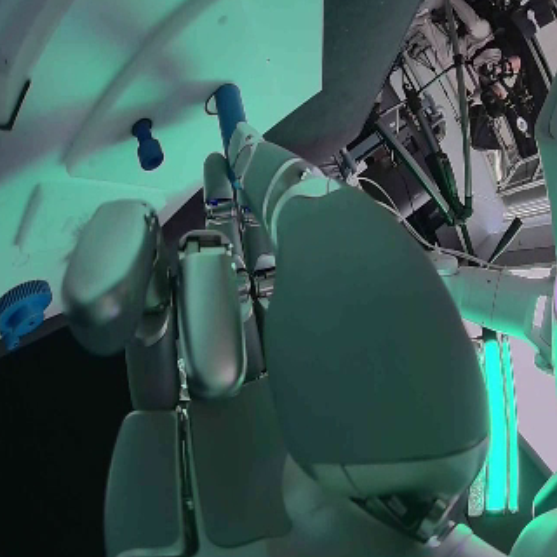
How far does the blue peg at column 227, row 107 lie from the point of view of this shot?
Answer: Approximately 11.9 cm.
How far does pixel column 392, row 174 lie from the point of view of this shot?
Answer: Approximately 125.5 cm.
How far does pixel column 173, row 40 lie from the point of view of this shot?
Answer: Approximately 7.5 cm.
